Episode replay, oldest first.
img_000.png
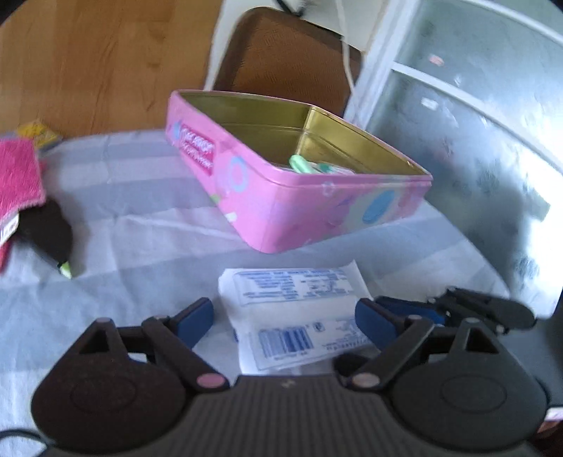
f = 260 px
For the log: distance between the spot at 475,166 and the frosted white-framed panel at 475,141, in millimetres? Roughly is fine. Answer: 55
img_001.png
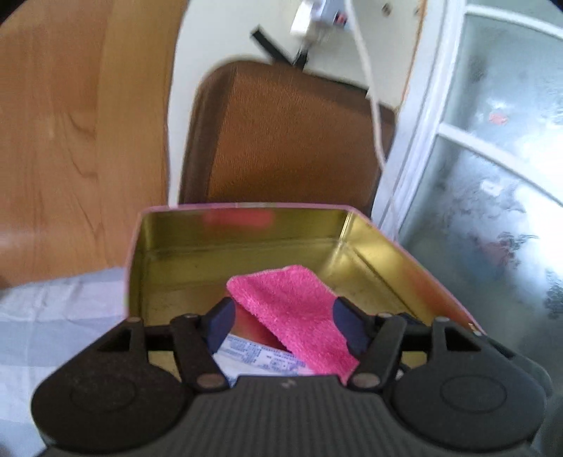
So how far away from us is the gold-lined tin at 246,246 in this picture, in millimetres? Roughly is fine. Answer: 334
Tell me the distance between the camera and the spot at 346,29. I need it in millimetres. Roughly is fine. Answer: 237
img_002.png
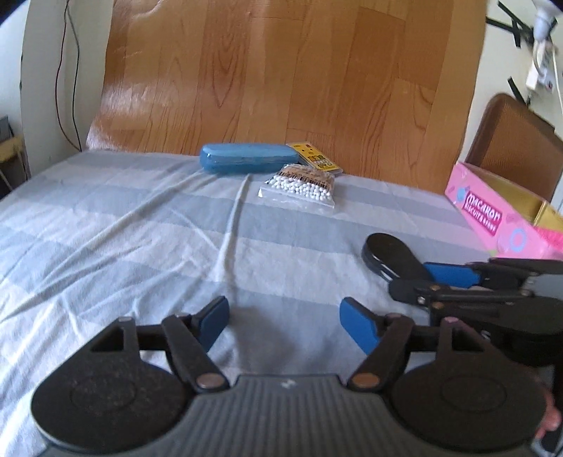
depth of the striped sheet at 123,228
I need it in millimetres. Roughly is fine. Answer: 202
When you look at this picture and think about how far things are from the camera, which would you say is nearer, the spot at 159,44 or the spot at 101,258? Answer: spot at 101,258
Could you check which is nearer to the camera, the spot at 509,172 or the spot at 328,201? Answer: spot at 328,201
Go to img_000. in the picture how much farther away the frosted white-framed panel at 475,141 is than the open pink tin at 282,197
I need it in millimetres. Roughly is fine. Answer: 243
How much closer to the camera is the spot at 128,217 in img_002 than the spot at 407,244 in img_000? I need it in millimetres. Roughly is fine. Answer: 76
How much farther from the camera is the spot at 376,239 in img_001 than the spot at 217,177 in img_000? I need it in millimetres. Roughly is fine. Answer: 115
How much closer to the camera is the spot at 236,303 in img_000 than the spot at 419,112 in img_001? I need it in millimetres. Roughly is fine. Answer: 233
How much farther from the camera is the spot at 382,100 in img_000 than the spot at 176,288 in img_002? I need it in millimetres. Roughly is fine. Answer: 401
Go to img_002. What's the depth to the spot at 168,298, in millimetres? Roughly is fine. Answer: 154
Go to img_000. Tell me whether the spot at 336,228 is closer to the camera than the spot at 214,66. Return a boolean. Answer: true
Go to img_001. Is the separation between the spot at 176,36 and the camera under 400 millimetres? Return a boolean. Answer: true
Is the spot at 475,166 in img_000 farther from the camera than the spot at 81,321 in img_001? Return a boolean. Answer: true
